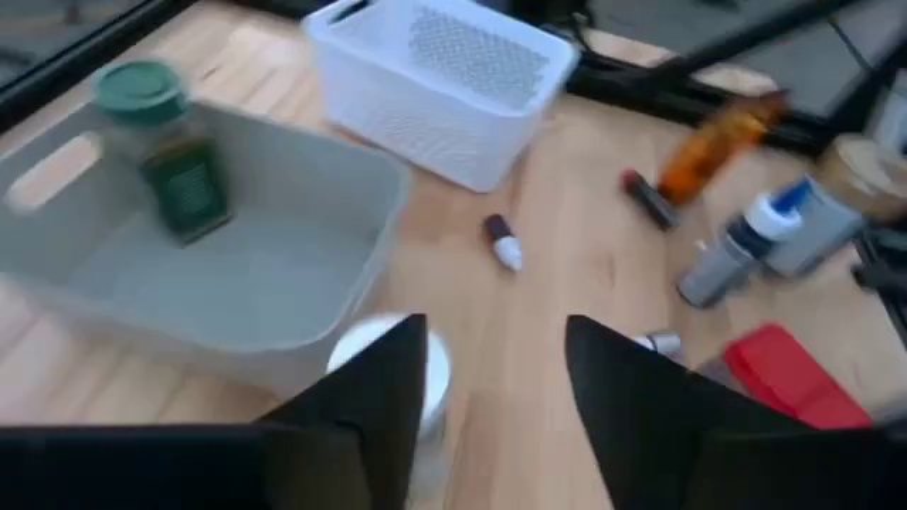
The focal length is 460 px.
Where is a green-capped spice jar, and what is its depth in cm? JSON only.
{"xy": [162, 139], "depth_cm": 24.7}
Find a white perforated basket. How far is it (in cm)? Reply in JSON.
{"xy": [448, 105], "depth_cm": 33.4}
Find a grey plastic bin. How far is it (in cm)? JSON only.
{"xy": [241, 302], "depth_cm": 28.9}
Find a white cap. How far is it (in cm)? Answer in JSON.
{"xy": [773, 224], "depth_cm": 28.7}
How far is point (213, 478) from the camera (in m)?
0.035
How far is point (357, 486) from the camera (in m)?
0.058
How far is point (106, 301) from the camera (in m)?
0.274
